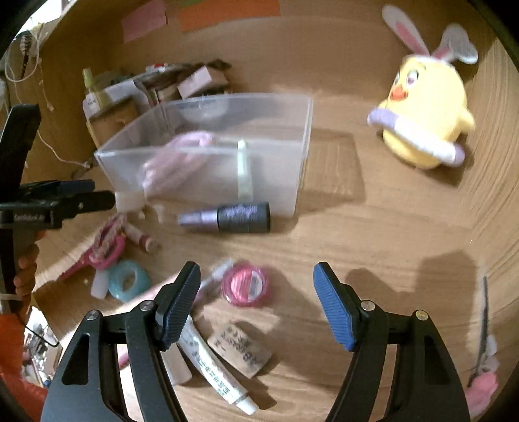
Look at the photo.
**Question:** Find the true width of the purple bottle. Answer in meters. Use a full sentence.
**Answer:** The real-world width of the purple bottle is close to 0.024 meters.

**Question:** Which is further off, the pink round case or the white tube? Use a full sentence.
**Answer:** Looking at the pink round case and the white tube, the one further back is the pink round case.

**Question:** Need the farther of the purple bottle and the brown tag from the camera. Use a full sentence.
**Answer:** Given the purple bottle and the brown tag, the farther one from the lens is the purple bottle.

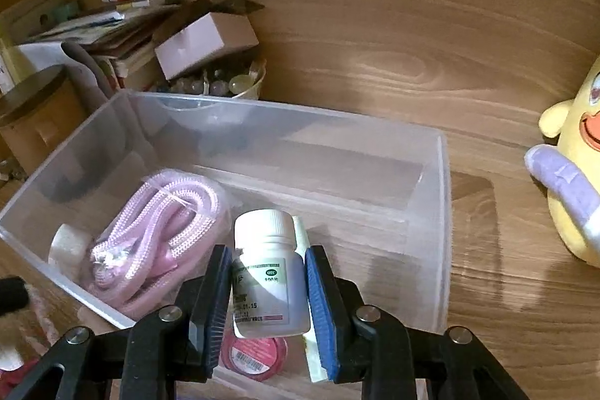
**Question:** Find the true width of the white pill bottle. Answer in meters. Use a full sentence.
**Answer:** The real-world width of the white pill bottle is close to 0.025 meters.

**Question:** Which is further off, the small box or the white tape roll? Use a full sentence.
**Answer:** Looking at the small box and the white tape roll, the one further back is the small box.

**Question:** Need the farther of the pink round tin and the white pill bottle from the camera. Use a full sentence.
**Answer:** Given the pink round tin and the white pill bottle, the farther one from the lens is the pink round tin.

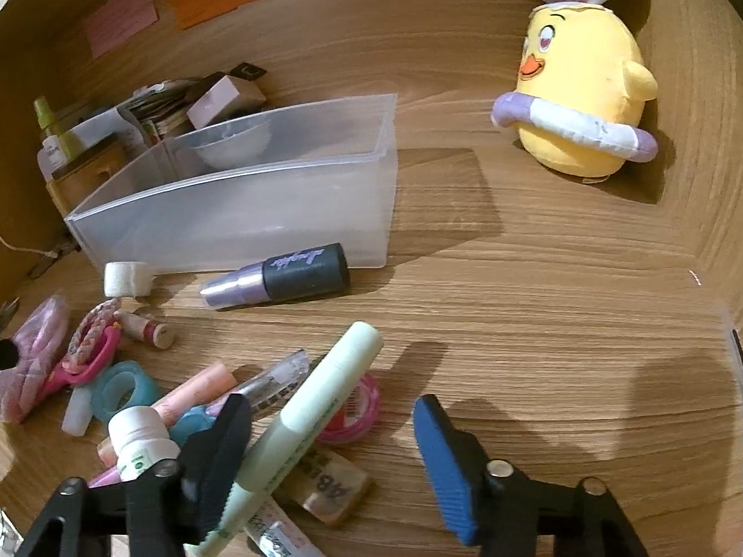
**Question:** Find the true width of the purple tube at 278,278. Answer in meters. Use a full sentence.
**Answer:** The real-world width of the purple tube at 278,278 is close to 0.026 meters.

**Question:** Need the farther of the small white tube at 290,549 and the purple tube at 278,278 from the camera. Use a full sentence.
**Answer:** Given the small white tube at 290,549 and the purple tube at 278,278, the farther one from the lens is the purple tube.

